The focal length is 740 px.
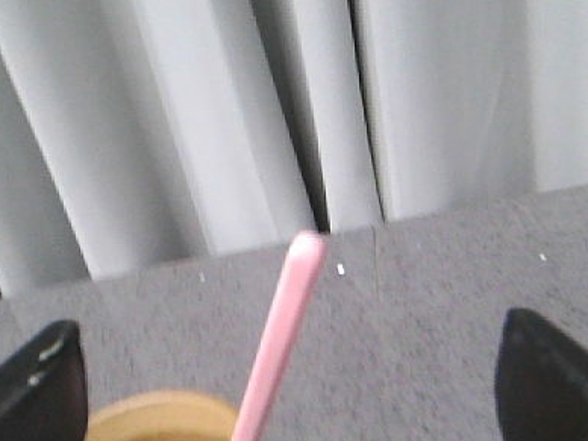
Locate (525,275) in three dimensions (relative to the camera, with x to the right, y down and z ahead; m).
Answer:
(0.144, 0.034, 0.472)

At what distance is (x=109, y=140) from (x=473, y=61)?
27.7 cm

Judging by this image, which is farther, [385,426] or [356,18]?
[356,18]

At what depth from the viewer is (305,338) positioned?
47.3 centimetres

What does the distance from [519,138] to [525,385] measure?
1.604 ft

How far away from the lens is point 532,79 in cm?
54.2

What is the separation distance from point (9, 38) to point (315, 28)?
8.29 inches

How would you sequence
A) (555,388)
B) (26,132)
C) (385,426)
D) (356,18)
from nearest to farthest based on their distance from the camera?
(555,388)
(385,426)
(356,18)
(26,132)

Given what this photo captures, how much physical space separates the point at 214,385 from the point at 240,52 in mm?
220

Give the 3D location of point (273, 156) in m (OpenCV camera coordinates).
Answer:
(-0.015, -0.047, 0.547)

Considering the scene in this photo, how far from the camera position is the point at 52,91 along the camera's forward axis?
0.533 m

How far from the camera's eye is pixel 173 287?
562mm

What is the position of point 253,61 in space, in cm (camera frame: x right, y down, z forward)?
(-2.8, -11.1, 51.3)

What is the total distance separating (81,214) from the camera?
581mm

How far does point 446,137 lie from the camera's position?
54.1 cm

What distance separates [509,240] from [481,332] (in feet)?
0.309

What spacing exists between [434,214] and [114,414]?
0.349 metres

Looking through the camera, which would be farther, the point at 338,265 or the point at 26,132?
the point at 26,132

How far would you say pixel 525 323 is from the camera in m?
0.108

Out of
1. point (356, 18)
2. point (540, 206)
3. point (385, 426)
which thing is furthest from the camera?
point (540, 206)

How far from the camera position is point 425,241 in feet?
1.740

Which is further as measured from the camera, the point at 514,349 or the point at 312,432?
the point at 312,432

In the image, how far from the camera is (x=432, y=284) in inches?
19.18
